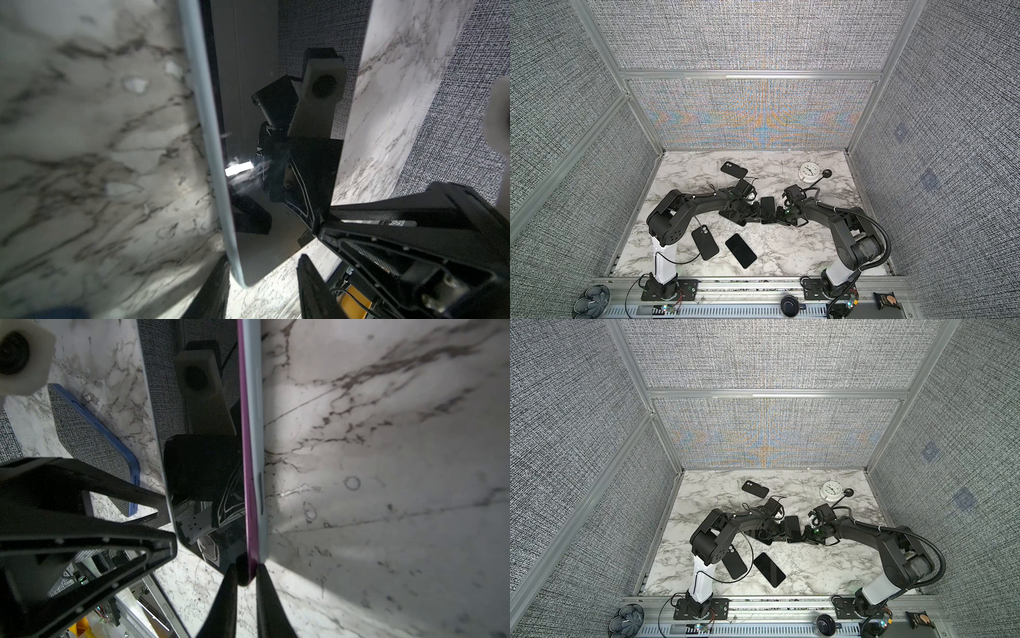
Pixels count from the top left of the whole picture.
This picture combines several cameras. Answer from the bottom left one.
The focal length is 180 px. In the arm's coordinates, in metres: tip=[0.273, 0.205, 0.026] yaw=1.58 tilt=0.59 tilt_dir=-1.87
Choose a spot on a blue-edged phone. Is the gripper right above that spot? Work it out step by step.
Blue-edged phone: at (91, 438)
Going straight down, the gripper lands at: (245, 574)
Gap right in the image: about -0.175 m
Gap up in the image: about 0.055 m
Image right, in the arm's axes = (cos(yaw), sin(yaw)) = (cos(1.58), sin(1.58)) = (-0.009, 1.000)
Image up, in the arm's axes = (-sin(yaw), cos(yaw)) = (-1.000, -0.009)
Move = gap right * image right + gap up * image up = -0.175 * (-0.009, 1.000) + 0.055 * (-1.000, -0.009) = (-0.053, -0.175) m
New position = tip + move = (0.273, 0.205) + (-0.053, -0.175) = (0.220, 0.030) m
Distance to move = sqrt((-0.053)^2 + (-0.175)^2) = 0.183 m
Lined up (within 0.02 m)? 0.183 >= 0.02, so no
